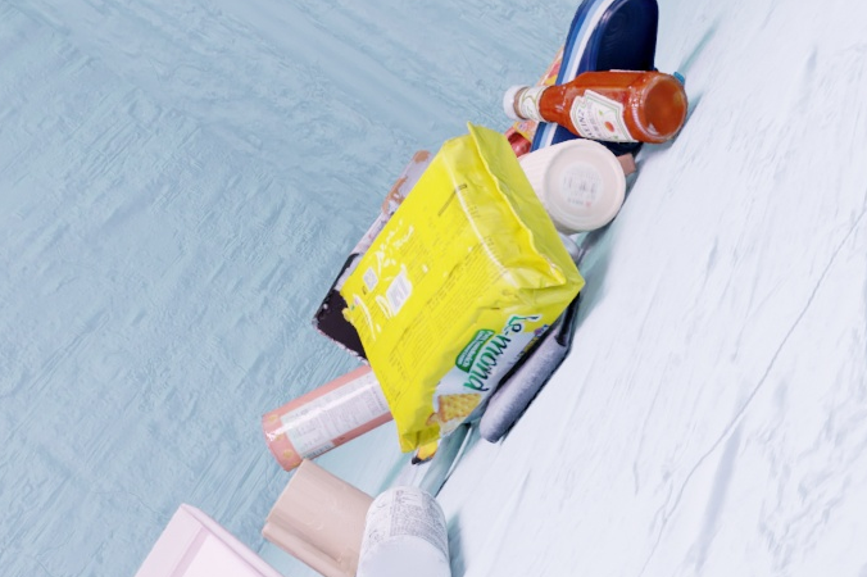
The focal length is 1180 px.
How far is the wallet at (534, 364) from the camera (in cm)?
88.9
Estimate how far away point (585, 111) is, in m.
0.99
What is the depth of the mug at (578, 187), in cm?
103.9
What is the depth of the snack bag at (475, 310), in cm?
91.7
